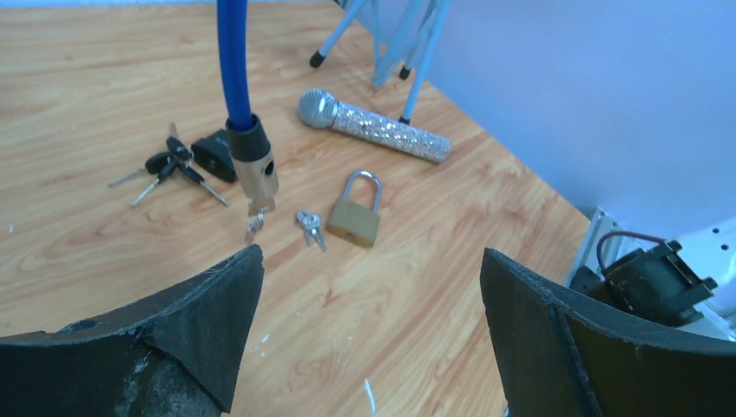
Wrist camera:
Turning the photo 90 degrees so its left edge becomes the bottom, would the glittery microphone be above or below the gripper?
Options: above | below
below

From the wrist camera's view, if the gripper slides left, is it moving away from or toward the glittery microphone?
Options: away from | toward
toward

